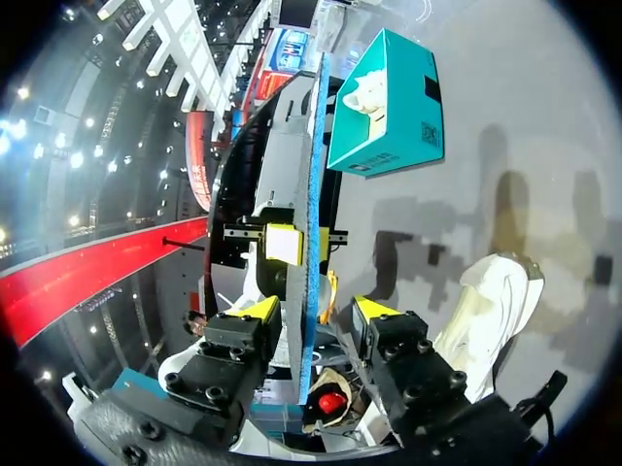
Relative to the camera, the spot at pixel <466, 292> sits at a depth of 17 cm.
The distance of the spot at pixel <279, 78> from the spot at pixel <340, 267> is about 709 cm.
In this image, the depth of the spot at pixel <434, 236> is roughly 34 cm.
